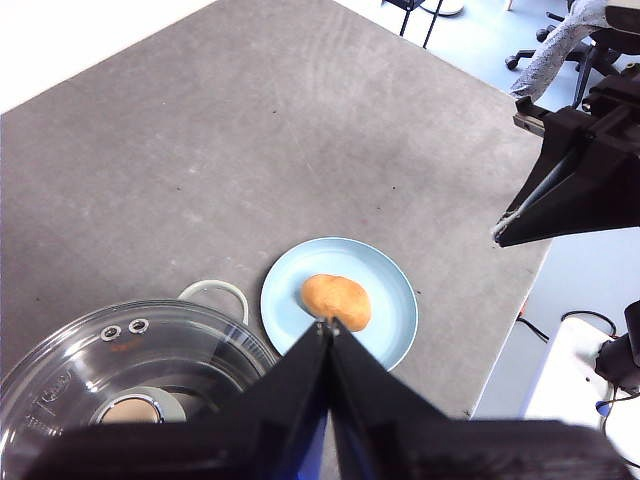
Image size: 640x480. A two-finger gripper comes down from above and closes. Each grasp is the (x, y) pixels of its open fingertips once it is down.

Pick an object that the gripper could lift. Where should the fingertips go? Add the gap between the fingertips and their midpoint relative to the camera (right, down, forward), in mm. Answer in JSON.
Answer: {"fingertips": [[324, 333], [346, 273]], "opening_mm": 89, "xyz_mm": [10, 77, 568]}

